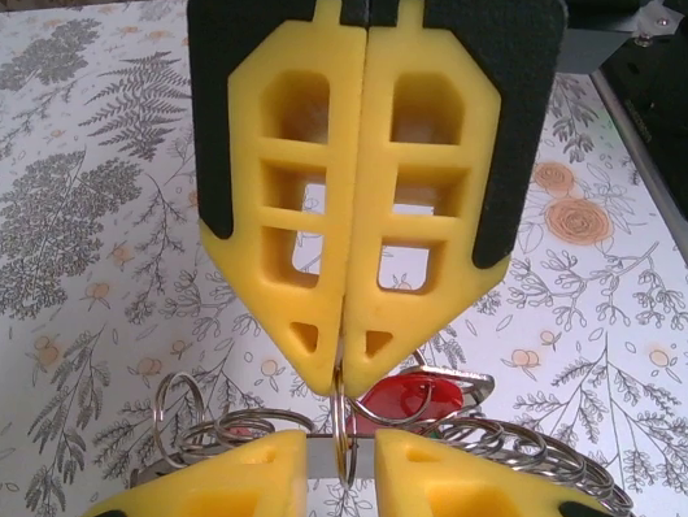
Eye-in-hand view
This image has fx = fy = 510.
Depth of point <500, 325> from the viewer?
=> Approximately 10.9 inches.
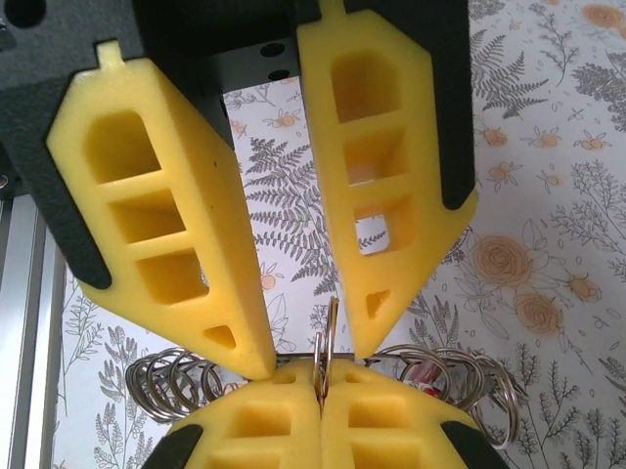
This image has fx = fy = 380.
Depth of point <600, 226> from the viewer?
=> Approximately 11.0 inches.
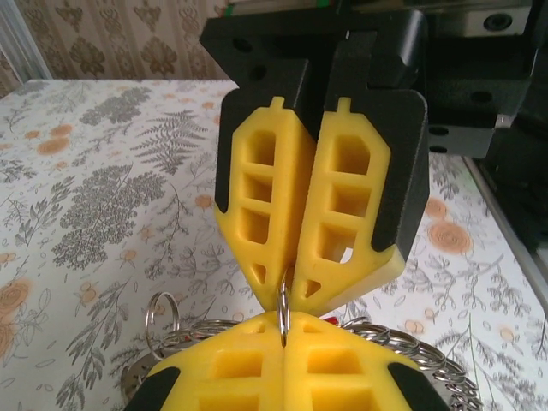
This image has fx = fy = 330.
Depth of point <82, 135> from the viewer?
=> Approximately 18.4 inches.
